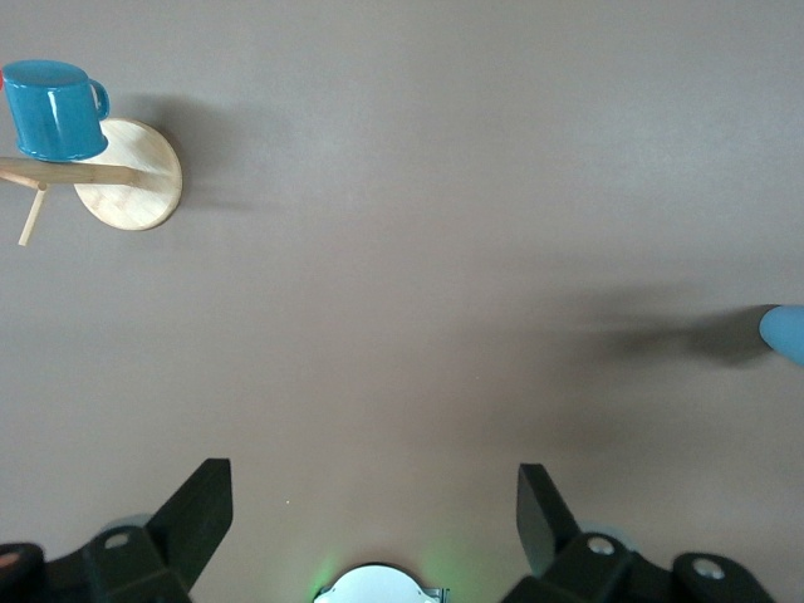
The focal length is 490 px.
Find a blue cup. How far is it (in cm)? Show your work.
Pixel: (59, 106)
Edges: (55, 62), (55, 161)
Span in pixels = 161 - 62 = 99 px
Real span: about 9.2 cm
Depth = focal length * real span / span in pixels = 490 * 9.2 / 99 = 45.5 cm
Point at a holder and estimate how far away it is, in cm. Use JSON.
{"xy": [130, 185], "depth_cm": 58.0}
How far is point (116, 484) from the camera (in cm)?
68.8
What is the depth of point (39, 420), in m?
0.668
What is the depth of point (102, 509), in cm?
69.8
